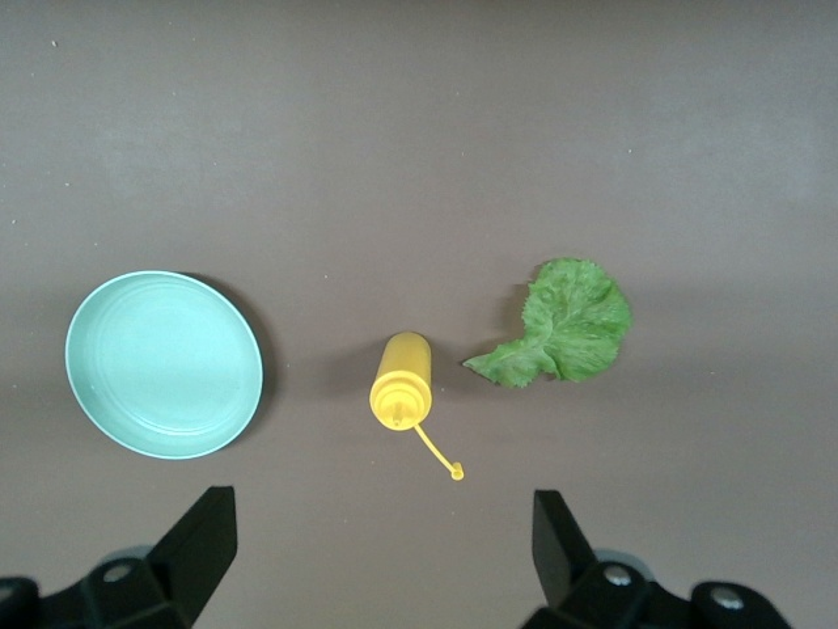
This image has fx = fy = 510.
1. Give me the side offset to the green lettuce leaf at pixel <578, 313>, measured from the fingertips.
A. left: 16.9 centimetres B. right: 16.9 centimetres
B. right: 16.9 centimetres
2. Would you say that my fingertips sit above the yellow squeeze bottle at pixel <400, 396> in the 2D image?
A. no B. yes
A. no
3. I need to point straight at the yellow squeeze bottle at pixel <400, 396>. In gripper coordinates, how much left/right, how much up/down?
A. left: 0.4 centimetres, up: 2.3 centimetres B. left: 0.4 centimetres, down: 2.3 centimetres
B. left: 0.4 centimetres, down: 2.3 centimetres
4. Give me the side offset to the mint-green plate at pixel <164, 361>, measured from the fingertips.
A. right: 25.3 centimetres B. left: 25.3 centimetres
B. left: 25.3 centimetres
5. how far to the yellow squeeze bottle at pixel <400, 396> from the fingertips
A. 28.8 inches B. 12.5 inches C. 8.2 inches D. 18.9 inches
C. 8.2 inches
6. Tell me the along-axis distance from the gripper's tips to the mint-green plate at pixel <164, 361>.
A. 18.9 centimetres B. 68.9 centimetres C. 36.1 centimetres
C. 36.1 centimetres
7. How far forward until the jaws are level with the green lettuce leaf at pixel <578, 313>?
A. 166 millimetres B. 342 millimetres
B. 342 millimetres
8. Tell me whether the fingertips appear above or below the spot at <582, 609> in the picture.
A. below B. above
B. above
